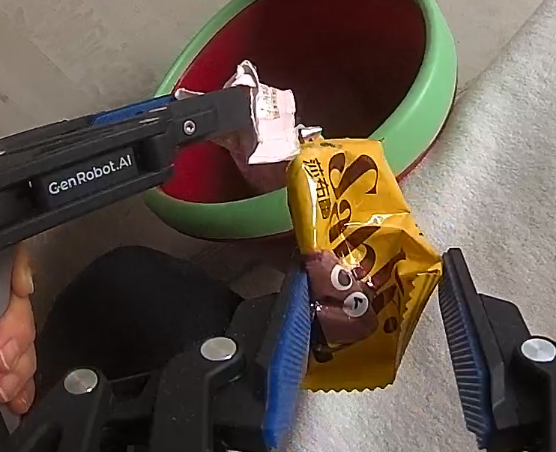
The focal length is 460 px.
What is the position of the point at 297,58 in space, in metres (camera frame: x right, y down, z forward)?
(0.016, -0.155, 0.412)

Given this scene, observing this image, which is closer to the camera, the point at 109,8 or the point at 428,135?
the point at 428,135

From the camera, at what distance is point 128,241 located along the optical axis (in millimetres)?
718

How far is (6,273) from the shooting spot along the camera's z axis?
0.146 meters

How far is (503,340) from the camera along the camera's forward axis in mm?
79

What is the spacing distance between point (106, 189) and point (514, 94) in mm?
227

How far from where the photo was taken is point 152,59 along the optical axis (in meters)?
0.485

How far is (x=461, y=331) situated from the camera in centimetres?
8.8

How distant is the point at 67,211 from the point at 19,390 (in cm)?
9.4

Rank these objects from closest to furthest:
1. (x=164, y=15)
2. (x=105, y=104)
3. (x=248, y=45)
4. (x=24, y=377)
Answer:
(x=24, y=377) < (x=248, y=45) < (x=164, y=15) < (x=105, y=104)

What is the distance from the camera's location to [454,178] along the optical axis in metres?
0.230

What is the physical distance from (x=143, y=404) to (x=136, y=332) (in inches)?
6.86

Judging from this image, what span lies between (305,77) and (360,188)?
33.5 centimetres

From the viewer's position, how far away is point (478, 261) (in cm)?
21.2

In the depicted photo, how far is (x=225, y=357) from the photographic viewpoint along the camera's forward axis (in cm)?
8.2

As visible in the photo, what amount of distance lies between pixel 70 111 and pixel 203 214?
34.4 cm

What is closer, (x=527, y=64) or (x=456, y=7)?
(x=527, y=64)

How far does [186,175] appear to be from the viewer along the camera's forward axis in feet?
1.237

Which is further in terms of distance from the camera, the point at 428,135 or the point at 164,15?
the point at 164,15

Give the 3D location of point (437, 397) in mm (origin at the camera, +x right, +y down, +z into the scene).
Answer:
(70, 83, 196)

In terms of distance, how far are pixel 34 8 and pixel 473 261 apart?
0.460m

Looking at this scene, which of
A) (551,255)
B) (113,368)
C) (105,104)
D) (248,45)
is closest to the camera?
(551,255)

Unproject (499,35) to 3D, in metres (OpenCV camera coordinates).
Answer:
(0.334, -0.288, 0.600)
